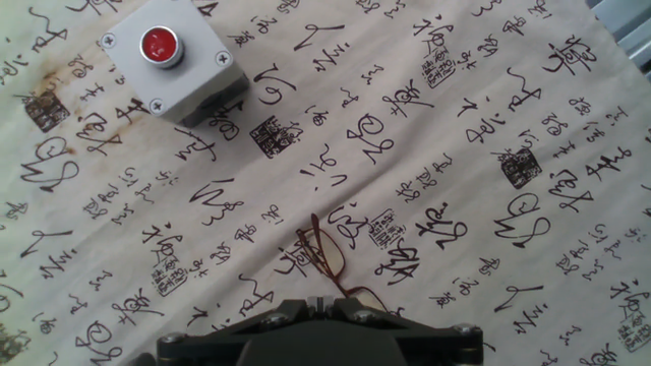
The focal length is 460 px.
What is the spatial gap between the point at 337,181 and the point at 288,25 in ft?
0.490

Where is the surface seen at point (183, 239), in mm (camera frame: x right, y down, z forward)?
(-132, 56, 420)

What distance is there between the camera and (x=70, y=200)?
16.43 inches

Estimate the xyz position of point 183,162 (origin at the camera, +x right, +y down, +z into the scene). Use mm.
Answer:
(-132, -15, 419)

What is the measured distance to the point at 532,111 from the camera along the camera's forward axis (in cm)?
42.6

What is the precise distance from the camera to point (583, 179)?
1.404 ft

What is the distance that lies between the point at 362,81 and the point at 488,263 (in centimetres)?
20.4

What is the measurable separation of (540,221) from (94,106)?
0.422 m

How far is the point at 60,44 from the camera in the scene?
416mm

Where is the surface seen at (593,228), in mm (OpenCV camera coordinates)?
(245, 46, 428)

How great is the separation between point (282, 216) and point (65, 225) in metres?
0.195

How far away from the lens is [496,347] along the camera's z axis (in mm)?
426

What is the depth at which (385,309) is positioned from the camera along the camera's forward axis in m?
0.424

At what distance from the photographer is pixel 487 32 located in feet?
1.391

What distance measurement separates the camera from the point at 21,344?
0.416m

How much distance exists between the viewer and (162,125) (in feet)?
1.378

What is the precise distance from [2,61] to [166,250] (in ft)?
0.740

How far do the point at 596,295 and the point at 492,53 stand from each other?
24.4 cm
